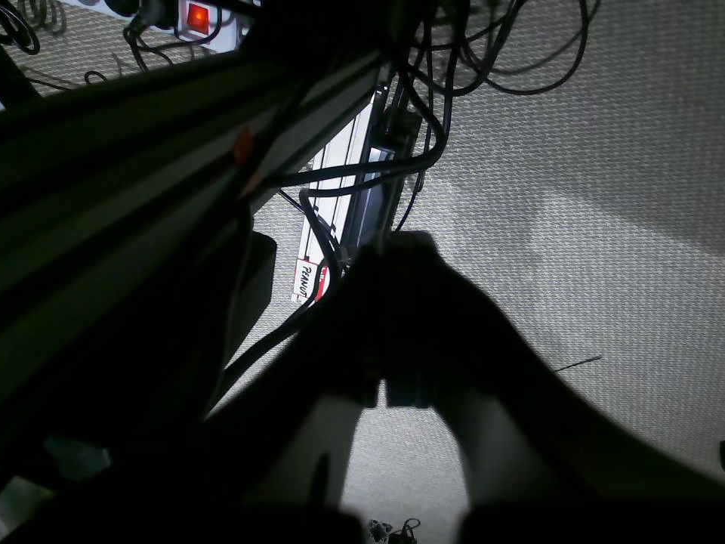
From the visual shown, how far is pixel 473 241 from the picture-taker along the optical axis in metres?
0.61

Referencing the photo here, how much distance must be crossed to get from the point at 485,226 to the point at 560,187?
11.5 cm

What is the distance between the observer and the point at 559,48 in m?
0.45

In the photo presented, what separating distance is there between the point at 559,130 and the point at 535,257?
189 mm

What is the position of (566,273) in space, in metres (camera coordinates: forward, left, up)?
(0.608, -0.315, -0.003)

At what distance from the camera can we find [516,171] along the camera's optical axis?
538mm

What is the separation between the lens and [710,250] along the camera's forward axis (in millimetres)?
540

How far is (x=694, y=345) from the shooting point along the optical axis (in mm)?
634

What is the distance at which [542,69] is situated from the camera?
1.542 feet

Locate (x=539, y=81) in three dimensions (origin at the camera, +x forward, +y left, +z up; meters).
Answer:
(0.478, -0.214, 0.229)

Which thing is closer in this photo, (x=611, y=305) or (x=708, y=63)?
(x=708, y=63)

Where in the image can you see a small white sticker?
[308,279]

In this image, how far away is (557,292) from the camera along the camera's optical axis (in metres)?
0.63

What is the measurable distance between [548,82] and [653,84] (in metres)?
0.12

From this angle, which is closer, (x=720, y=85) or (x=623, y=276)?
(x=720, y=85)

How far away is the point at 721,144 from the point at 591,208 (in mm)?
163

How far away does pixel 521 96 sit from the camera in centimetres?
48.6

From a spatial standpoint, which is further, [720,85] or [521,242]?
[521,242]
